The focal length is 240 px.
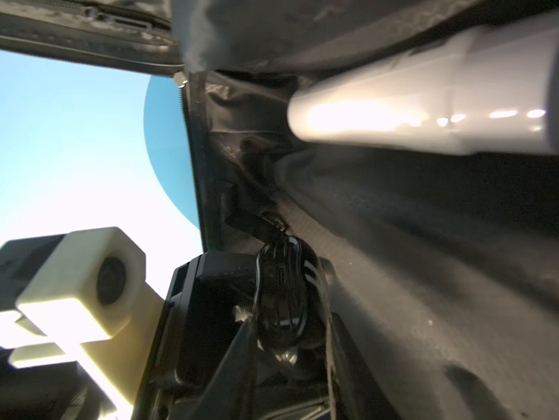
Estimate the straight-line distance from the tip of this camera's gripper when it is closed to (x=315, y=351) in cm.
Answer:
1.4

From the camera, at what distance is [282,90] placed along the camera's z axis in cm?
18.1

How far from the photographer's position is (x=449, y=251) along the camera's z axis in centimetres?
10.0

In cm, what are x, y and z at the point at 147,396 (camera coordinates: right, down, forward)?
(-5.6, 7.3, 10.7)

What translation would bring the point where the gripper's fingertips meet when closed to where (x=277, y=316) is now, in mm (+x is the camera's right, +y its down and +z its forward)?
(-3, -7, -5)

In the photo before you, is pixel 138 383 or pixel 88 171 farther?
pixel 88 171

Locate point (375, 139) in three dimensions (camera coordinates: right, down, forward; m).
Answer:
(0.046, -0.032, 0.109)

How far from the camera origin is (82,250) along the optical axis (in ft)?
0.290

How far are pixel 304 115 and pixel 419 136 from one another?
3.11 inches

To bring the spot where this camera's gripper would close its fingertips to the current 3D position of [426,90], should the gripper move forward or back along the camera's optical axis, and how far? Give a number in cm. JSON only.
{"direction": "back", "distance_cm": 1.9}

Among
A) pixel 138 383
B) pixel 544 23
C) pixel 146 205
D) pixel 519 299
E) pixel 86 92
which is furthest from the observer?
pixel 146 205

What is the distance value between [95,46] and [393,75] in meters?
0.215

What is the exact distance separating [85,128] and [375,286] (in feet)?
2.285

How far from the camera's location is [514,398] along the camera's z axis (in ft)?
0.298

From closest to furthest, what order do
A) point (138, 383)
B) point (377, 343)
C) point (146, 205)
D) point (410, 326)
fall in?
point (138, 383), point (410, 326), point (377, 343), point (146, 205)

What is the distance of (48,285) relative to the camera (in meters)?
0.077

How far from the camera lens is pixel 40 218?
58.0cm

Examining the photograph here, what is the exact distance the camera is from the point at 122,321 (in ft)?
0.314

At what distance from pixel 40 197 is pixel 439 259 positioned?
784 mm

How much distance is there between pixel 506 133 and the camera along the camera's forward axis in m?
0.063

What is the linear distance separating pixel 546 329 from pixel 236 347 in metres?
0.100

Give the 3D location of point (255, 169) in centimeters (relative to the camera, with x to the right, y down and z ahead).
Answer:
(-2.4, -4.0, 24.4)

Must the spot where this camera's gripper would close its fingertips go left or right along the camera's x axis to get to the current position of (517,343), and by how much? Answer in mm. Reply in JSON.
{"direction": "right", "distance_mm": 84}

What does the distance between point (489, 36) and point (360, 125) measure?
52 millimetres

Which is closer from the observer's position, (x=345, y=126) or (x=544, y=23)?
(x=544, y=23)

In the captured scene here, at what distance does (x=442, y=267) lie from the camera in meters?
0.105
